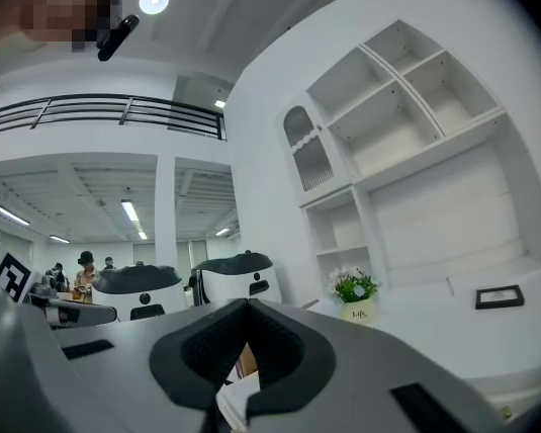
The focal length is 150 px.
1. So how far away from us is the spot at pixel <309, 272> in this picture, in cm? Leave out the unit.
107.4
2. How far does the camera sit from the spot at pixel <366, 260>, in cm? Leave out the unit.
77.4
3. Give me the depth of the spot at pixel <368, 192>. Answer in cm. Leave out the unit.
76.2
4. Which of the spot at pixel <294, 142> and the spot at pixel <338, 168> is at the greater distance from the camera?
spot at pixel <294, 142>
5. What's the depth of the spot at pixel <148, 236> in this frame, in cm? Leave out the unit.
447.5
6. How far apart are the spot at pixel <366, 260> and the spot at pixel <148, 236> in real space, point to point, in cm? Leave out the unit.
621.8
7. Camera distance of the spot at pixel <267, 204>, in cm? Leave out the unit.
147.6
